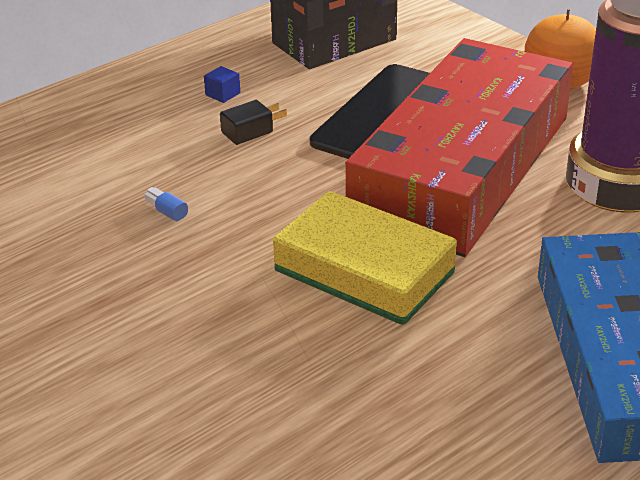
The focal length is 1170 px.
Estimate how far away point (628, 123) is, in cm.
86.9
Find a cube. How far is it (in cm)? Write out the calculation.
Position in the image: (222, 84)
Edge pixels: (220, 66), (223, 102)
Size in pixels = sqrt((223 - 220)**2 + (102 - 66)**2) = 36 px
Real size ~ 3.4 cm
Distance = focal length * real size / size in pixels = 1170 * 3.4 / 36 = 110.5 cm
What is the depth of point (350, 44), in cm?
111.8
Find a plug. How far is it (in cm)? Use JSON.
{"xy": [166, 203], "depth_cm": 91.3}
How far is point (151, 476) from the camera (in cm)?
71.1
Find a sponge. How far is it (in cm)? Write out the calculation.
Position in the image: (365, 256)
Edge pixels: (285, 227), (440, 286)
Size in pixels = sqrt((440 - 285)**2 + (286 - 227)**2) = 166 px
Real size ~ 12.0 cm
Distance = focal length * real size / size in pixels = 1170 * 12.0 / 166 = 84.6 cm
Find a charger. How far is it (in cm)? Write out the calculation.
Position in the image: (249, 121)
Edge pixels: (247, 102), (259, 136)
Size in pixels = sqrt((259 - 247)**2 + (136 - 102)**2) = 36 px
Real size ~ 3.3 cm
Distance = focal length * real size / size in pixels = 1170 * 3.3 / 36 = 107.2 cm
